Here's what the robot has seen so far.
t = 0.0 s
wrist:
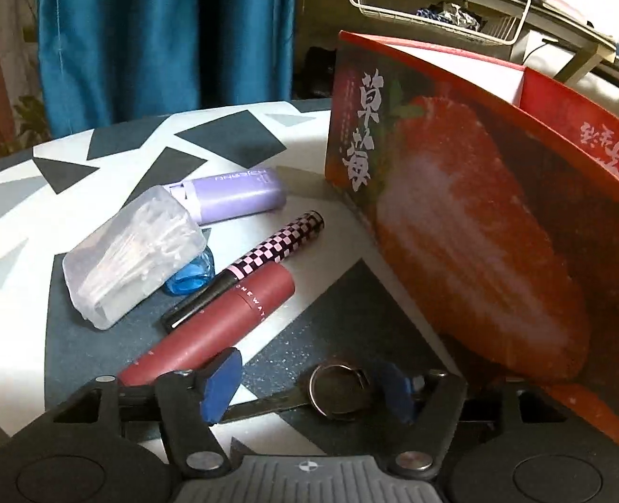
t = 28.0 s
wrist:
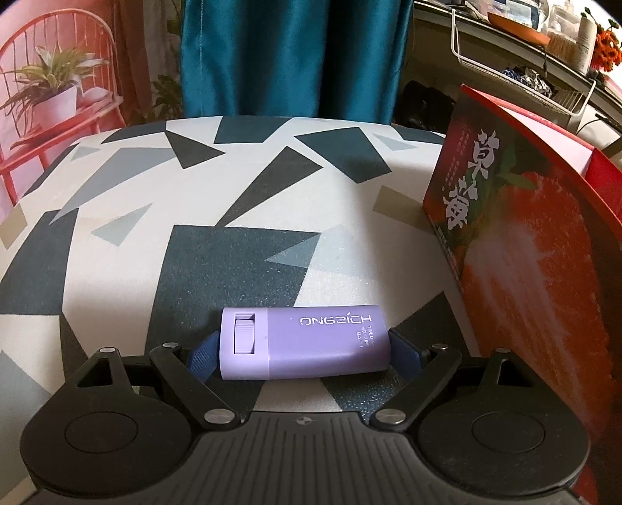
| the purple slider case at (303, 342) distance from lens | 13.4 cm |
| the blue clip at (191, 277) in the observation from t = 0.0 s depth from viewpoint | 19.2 cm |
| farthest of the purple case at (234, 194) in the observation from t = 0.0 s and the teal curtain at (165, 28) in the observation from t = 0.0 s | the teal curtain |
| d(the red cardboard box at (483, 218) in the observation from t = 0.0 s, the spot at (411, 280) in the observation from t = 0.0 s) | 7.7 cm |
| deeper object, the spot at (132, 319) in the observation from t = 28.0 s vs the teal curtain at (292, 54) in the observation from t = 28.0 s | the teal curtain at (292, 54) in the observation from t = 28.0 s |
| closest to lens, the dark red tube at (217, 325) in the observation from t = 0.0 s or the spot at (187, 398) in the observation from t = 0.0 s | the spot at (187, 398) in the observation from t = 0.0 s |
